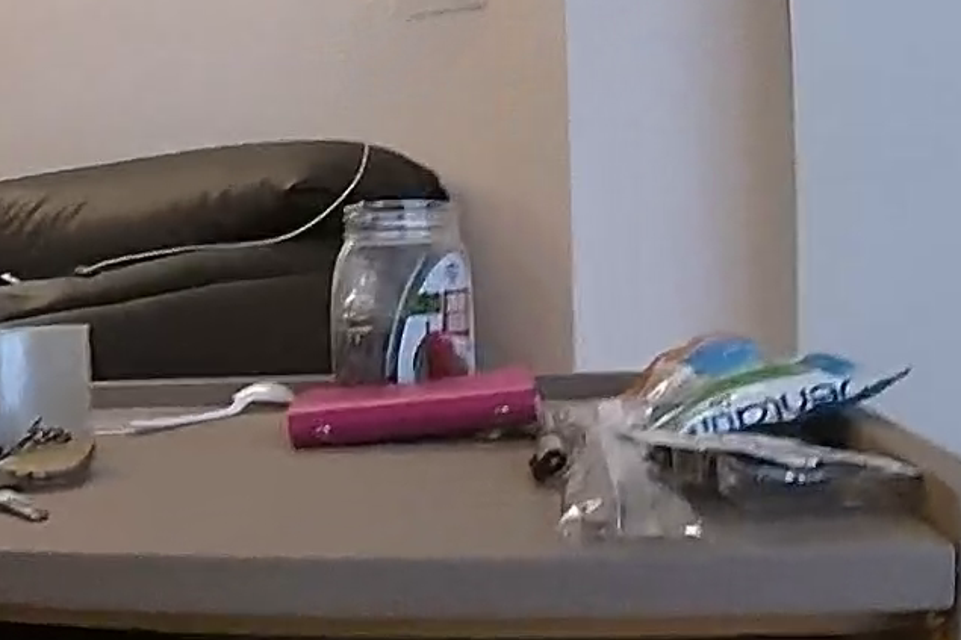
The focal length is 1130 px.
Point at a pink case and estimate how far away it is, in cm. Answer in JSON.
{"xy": [483, 403], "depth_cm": 47.1}
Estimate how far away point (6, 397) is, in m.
0.454
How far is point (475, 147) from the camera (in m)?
1.841
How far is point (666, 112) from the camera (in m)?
1.177
